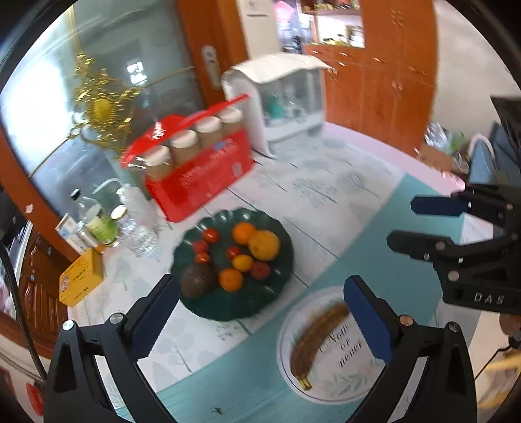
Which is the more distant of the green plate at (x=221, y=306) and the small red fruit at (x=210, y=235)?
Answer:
The small red fruit
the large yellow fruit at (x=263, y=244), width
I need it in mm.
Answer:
Around 53 mm
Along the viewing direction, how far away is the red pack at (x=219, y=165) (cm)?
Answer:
Around 46.0 cm
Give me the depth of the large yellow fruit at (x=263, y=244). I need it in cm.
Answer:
Around 33.9 cm
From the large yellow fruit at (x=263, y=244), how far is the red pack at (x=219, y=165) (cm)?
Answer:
Around 23.4 cm
